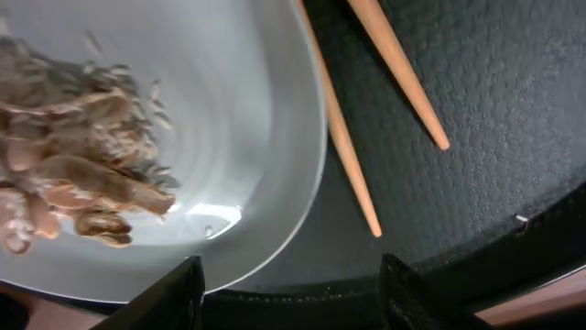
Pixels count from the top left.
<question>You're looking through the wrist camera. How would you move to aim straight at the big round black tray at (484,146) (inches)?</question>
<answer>right by 3.3 inches / up by 0.9 inches</answer>
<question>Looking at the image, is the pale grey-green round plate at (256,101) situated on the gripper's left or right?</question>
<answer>left</answer>
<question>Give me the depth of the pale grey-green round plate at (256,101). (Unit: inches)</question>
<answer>around 4.5 inches</answer>
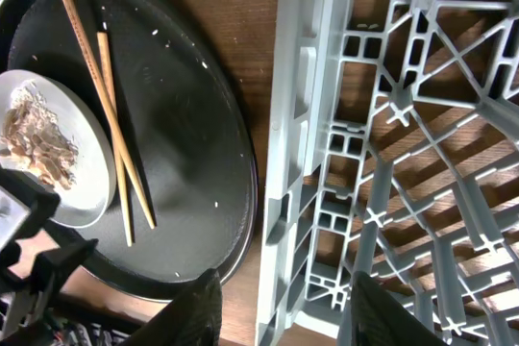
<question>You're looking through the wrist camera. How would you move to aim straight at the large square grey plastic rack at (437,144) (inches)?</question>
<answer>right by 4.0 inches / up by 0.1 inches</answer>
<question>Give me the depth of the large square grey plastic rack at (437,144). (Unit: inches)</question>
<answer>around 7.9 inches</answer>
